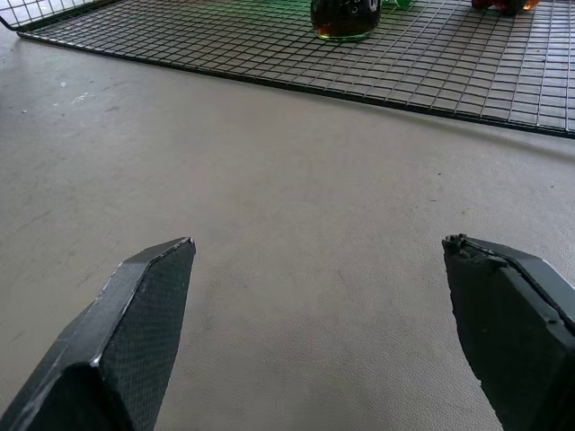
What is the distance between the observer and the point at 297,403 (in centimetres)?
9.6

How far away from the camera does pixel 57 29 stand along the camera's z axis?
1.188 feet

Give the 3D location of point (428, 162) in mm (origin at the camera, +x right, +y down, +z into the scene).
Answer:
(68, -25, 166)

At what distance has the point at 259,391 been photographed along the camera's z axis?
0.099 meters

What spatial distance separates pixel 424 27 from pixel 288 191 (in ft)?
0.713

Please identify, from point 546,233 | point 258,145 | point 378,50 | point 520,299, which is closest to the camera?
point 520,299

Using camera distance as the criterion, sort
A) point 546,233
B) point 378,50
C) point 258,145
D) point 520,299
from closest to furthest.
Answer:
point 520,299
point 546,233
point 258,145
point 378,50

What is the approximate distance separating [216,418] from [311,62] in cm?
22.8

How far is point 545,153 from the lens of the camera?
16.4 centimetres

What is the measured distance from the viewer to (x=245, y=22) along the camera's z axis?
324 mm

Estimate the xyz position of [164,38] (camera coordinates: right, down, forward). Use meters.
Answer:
(-0.106, -0.158, 0.311)

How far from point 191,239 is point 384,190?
90mm

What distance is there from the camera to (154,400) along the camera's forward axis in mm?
72

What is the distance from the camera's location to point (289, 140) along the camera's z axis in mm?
188

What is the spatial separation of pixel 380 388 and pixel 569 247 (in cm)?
8.8

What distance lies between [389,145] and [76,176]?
0.532 ft

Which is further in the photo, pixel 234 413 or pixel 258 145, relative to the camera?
pixel 258 145

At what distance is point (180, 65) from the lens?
26.0 centimetres

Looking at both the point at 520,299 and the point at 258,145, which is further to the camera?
the point at 258,145

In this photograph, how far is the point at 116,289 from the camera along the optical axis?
68 millimetres

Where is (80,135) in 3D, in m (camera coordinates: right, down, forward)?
(-0.123, -0.048, 0.211)

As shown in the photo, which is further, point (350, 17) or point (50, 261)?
point (350, 17)
